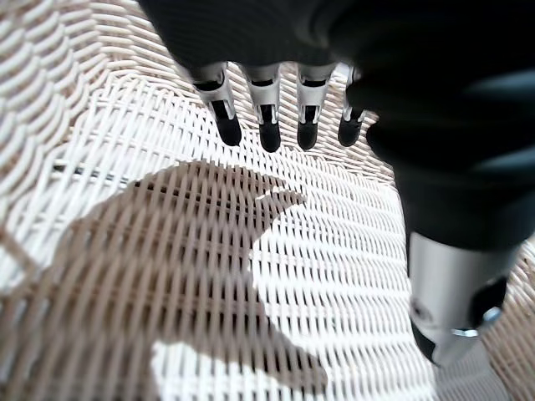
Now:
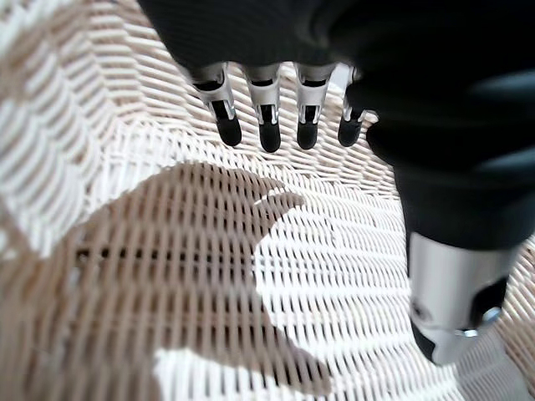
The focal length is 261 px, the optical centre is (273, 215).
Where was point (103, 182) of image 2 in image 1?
[87, 119]
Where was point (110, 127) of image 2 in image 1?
[101, 76]
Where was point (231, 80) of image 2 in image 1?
hidden
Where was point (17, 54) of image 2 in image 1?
out of view
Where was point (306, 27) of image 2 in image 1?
on the gripper
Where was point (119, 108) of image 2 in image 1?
[111, 62]
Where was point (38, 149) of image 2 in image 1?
[28, 69]
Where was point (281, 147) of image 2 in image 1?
hidden
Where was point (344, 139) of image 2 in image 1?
on the gripper
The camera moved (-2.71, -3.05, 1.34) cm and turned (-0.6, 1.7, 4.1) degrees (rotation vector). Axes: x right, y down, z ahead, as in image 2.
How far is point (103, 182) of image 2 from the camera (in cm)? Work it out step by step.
Same point in image 1: (87, 119)
Lens distortion: small
Without the rotation = (87, 119) rotated by (0.6, -1.7, -4.1) degrees = (68, 128)
Parallax in y = 128 - 182 = -54 px
Pixels from centre = 128 - 215 = -87 px
Depth = (focal length * move down - pixels from centre * move ahead) / parallax = (261 * (-3.05) - (-87) * 1.34) / (-54) = (-796.05 - (-116.58)) / (-54) = -679.47 / (-54) = 12.6 cm
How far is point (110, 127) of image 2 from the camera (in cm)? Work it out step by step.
Same point in image 1: (101, 76)
Lens distortion: small
Without the rotation = (101, 76) rotated by (0.6, -1.7, -4.1) degrees = (79, 83)
Parallax in y = 83 - 127 = -44 px
Pixels from centre = 83 - 215 = -132 px
Depth = (focal length * move down - pixels from centre * move ahead) / parallax = (261 * (-3.05) - (-132) * 1.34) / (-44) = (-796.05 - (-176.88)) / (-44) = -619.17 / (-44) = 14.1 cm
